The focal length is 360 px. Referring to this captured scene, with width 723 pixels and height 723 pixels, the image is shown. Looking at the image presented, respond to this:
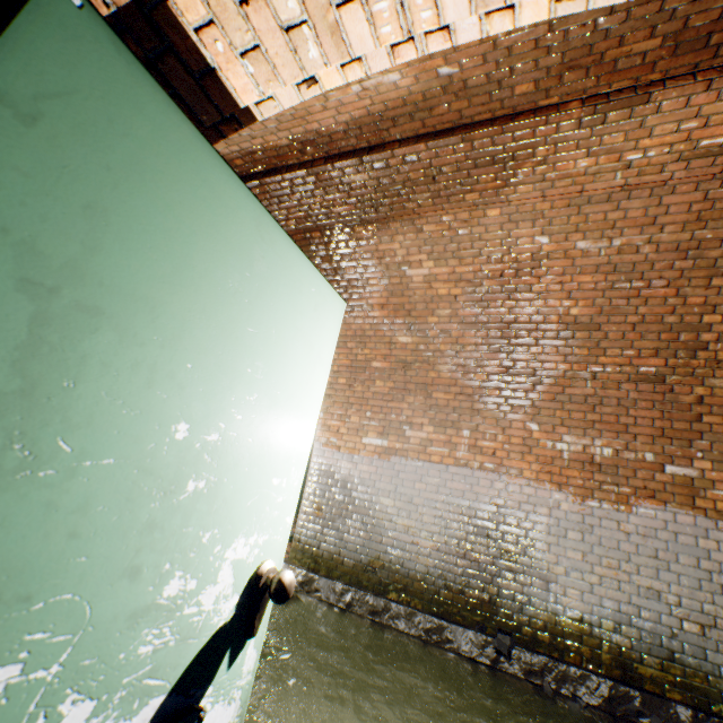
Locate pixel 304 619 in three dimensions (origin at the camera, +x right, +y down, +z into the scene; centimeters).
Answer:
(-65, 296, 415)

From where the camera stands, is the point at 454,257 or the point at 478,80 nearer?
the point at 478,80

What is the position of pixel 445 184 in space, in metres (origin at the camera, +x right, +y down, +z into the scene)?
(0.81, -1.70, 3.48)

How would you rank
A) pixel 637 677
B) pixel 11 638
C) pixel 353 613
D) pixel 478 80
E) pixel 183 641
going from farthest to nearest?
pixel 353 613 → pixel 637 677 → pixel 478 80 → pixel 183 641 → pixel 11 638

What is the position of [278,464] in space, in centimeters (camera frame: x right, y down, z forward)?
(-26, 32, 113)

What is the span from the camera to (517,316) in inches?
171

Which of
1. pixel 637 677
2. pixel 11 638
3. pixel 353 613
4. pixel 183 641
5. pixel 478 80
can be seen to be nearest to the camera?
pixel 11 638

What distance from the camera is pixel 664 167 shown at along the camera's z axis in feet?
9.49

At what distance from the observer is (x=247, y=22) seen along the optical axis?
931mm

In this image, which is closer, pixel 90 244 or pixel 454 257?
pixel 90 244

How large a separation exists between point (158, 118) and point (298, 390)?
2.57 ft

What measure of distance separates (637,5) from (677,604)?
4676mm

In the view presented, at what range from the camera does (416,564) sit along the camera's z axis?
14.3ft

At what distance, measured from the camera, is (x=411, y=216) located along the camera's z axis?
4.09 m

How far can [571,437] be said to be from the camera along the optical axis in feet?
13.6

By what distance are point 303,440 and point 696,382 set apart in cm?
444

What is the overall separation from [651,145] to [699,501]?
332 centimetres

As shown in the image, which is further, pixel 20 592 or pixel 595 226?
pixel 595 226

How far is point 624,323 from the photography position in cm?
392

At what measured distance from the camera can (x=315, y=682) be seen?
295 cm

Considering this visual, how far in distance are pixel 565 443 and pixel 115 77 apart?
4.72m

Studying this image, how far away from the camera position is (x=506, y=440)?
14.5 feet

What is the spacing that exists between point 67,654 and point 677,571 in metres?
4.76
